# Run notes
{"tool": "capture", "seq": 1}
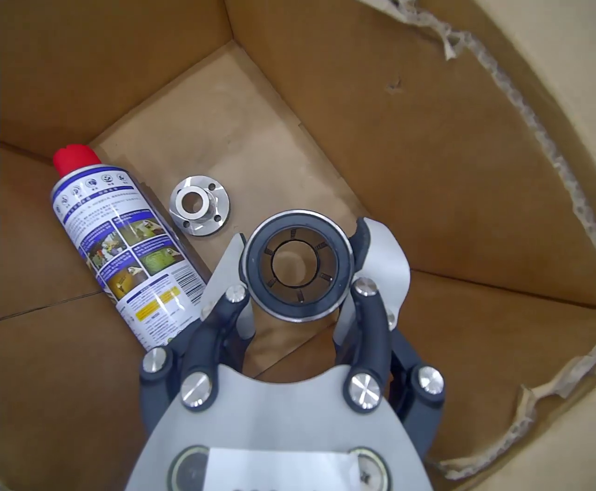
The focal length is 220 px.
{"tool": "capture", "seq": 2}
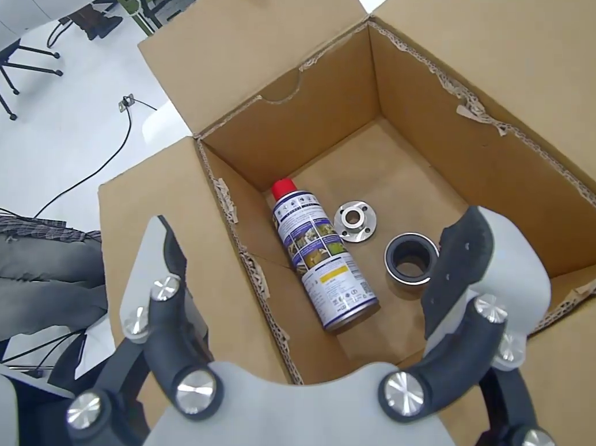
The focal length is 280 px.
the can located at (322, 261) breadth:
2.5in
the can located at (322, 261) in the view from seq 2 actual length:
7.8in
